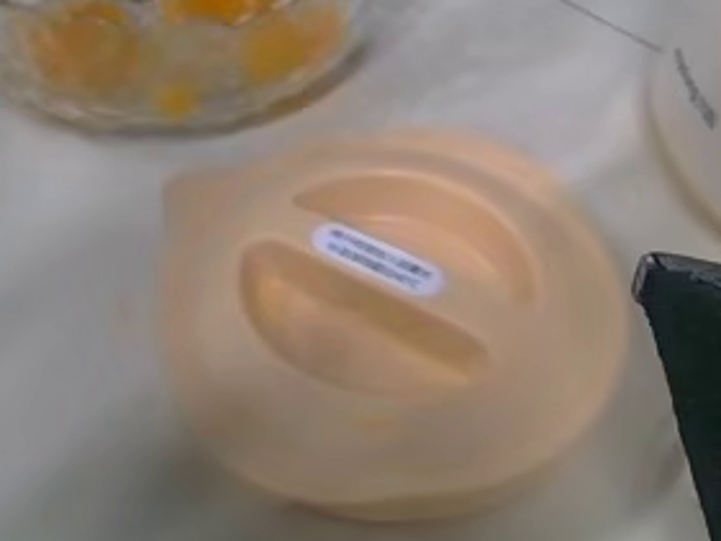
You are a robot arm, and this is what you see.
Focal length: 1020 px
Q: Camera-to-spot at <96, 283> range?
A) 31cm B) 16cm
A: A
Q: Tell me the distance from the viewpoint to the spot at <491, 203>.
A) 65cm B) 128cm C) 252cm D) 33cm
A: D
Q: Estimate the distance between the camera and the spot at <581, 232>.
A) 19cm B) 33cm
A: B
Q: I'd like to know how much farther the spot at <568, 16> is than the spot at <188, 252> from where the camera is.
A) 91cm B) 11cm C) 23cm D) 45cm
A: B
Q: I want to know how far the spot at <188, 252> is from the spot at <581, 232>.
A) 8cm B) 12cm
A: B
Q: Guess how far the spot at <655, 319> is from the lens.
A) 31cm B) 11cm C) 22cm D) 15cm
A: B
